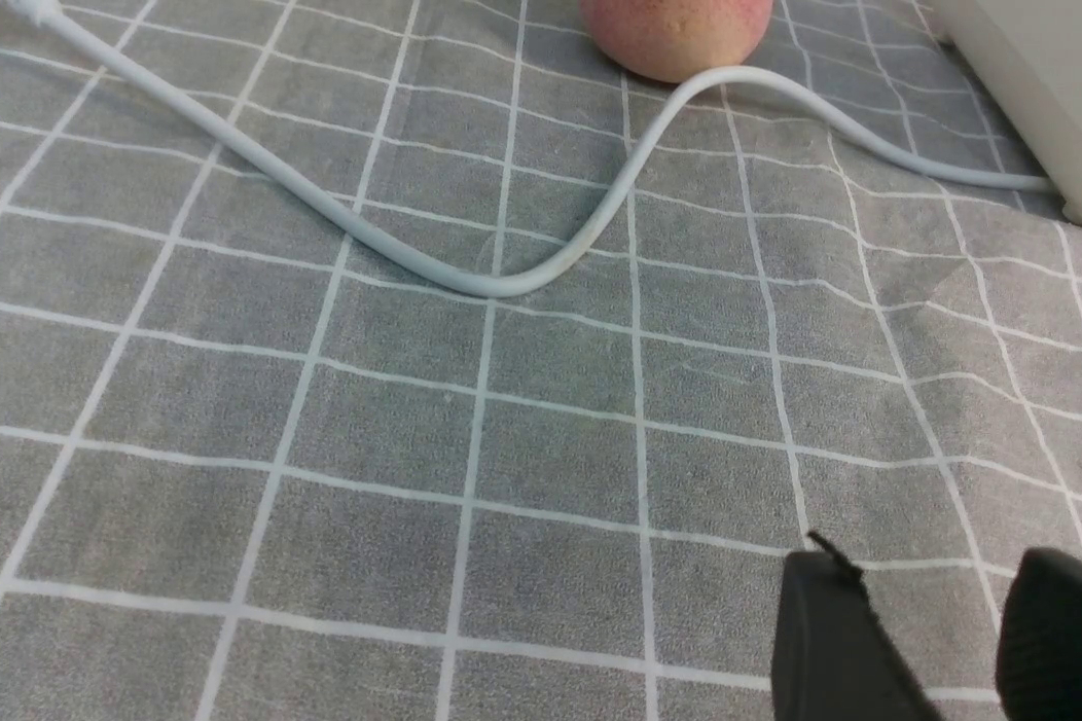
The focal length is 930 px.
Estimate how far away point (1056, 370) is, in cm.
35.4
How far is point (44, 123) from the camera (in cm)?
30.3
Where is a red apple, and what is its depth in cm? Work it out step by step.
Pixel: (670, 39)
Endpoints: (596, 41), (759, 41)
Apparent span = 759 - 596 = 163 px
True span: about 7.0 cm
Depth = focal length * true span / apparent span = 930 * 7.0 / 163 = 39.9 cm
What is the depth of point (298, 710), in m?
0.203
